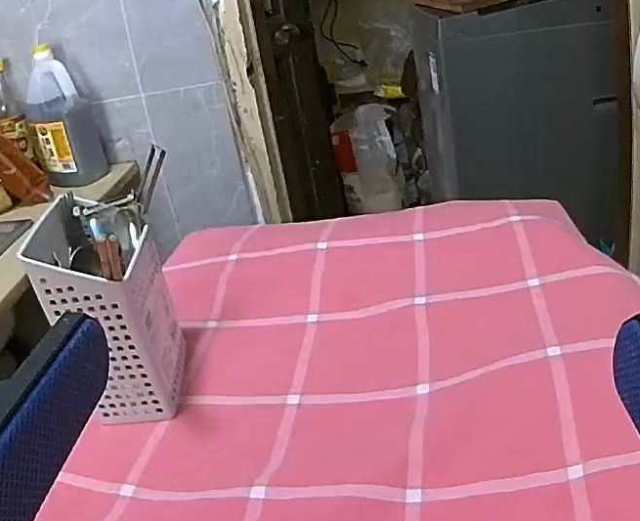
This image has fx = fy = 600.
Q: What's the range from the camera to pixel <190, 60>? Tell me briefly.
A: The camera is 0.967 m from pixel <190, 60>.
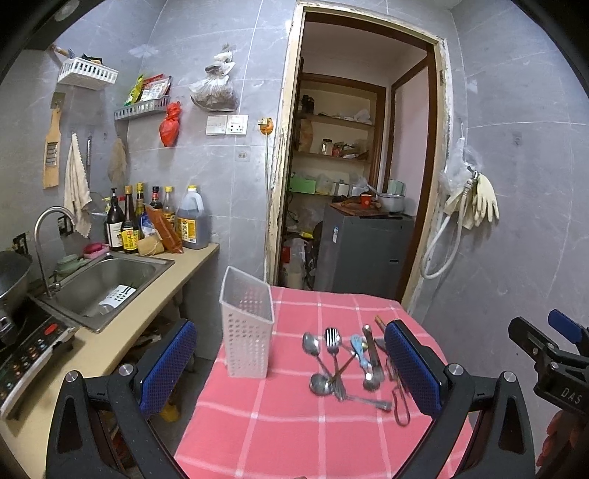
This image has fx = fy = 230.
Q: What's the range from the camera to pixel <198, 321>? Tell me briefly.
A: The camera is 1.105 m from pixel <198, 321>.
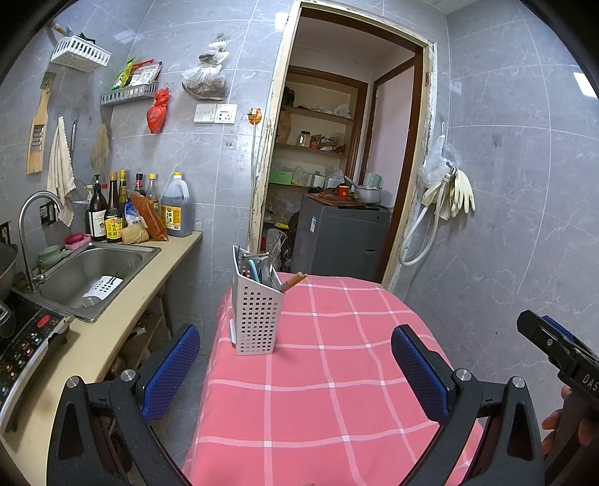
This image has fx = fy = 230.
Q: What's the range from the camera to pixel <425, 128>? Tell me briefly.
A: The camera is 0.846 m from pixel <425, 128>.
